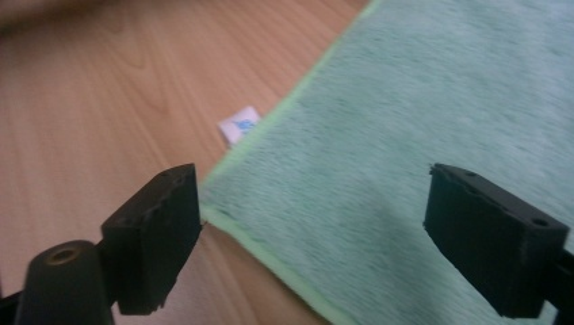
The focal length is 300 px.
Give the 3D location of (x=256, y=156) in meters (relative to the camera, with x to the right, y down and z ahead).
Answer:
(-0.015, -0.003, 0.144)

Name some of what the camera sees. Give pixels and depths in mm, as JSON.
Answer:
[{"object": "white tag", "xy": [240, 125], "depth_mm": 153}]

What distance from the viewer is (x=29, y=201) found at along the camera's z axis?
0.146 meters

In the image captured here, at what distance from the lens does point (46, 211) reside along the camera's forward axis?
0.469ft

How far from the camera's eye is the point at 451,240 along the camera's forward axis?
0.083 metres

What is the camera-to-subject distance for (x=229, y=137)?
150mm

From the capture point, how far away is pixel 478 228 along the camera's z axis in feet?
0.239

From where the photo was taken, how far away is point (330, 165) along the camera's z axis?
13.9cm

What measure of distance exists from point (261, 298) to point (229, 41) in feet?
0.475

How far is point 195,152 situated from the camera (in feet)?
0.488

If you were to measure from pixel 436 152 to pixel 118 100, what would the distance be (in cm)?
17.2

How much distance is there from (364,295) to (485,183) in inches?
2.50

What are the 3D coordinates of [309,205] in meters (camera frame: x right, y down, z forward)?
(0.010, 0.019, 0.132)

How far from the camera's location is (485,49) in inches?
6.26

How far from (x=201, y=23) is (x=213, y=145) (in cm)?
9.1

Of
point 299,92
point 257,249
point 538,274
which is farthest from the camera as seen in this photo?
point 299,92

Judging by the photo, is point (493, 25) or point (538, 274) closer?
point (538, 274)

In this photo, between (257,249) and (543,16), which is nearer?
(257,249)
